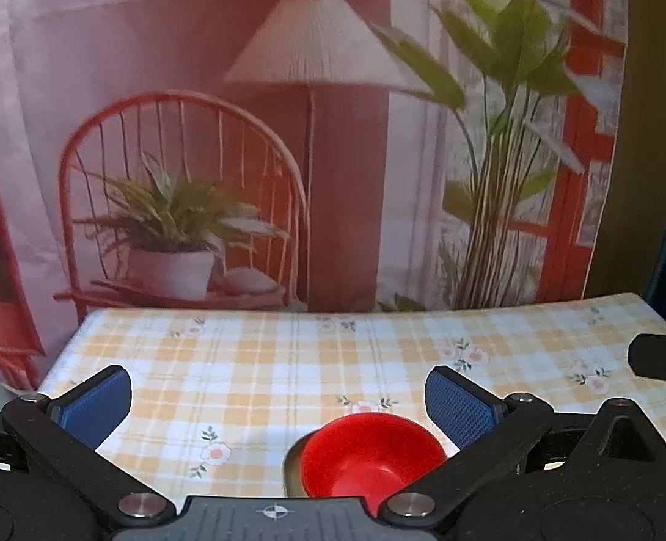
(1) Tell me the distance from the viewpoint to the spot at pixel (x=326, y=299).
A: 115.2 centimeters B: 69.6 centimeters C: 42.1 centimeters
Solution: B
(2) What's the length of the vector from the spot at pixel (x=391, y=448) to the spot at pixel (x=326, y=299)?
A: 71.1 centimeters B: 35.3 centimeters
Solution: B
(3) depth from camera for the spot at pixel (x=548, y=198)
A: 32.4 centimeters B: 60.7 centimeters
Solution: B
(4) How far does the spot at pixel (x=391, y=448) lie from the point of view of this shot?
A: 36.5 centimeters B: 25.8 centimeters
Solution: A
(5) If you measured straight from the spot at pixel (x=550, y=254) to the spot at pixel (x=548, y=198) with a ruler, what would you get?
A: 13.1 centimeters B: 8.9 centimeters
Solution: B
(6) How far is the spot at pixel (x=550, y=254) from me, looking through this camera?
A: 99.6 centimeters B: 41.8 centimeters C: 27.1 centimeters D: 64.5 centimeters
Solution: D
